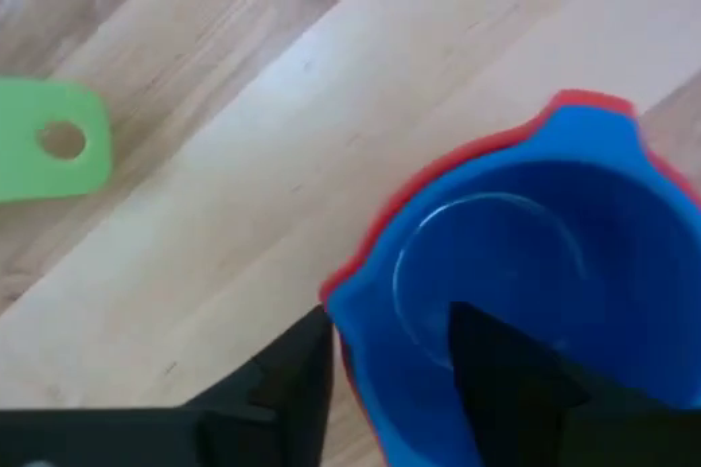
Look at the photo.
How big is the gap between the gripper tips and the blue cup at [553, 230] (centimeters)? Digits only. 6.3
